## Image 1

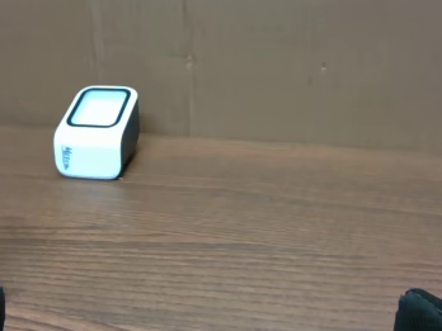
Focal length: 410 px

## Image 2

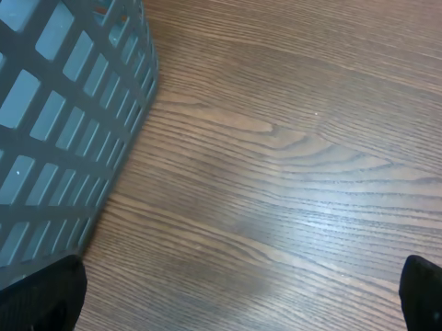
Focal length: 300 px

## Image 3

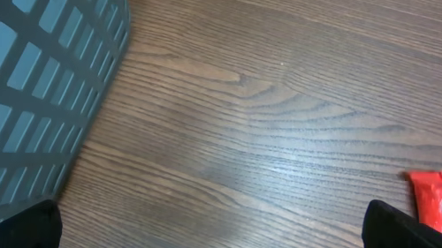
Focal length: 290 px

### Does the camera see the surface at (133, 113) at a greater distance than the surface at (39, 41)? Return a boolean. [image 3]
true

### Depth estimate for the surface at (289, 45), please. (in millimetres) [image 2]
approx. 337 millimetres

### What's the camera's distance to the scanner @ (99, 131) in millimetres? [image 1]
approx. 507 millimetres

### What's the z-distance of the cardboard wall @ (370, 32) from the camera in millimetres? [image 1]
approx. 541 millimetres

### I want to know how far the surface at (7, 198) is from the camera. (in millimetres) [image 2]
approx. 156 millimetres

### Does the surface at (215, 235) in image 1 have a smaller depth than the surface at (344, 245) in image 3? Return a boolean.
false

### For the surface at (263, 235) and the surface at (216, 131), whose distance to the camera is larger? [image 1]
the surface at (216, 131)

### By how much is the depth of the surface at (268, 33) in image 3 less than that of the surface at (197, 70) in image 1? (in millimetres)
275 millimetres

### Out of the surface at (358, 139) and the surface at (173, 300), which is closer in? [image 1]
the surface at (173, 300)

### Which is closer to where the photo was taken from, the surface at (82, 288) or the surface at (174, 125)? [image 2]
the surface at (82, 288)

